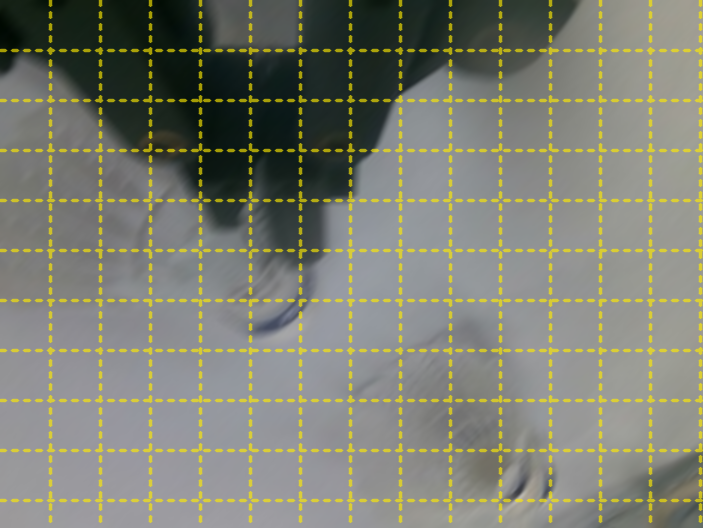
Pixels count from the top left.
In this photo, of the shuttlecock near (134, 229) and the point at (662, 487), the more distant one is the point at (662, 487).
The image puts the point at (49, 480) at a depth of 20 cm.
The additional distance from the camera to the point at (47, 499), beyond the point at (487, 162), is 5 cm.
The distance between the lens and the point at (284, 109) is 8 cm.
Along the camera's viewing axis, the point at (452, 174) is 15 cm out.
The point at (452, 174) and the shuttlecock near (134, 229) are 9 cm apart.
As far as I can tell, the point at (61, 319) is 16 cm from the camera.
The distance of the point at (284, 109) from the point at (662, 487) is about 29 cm.
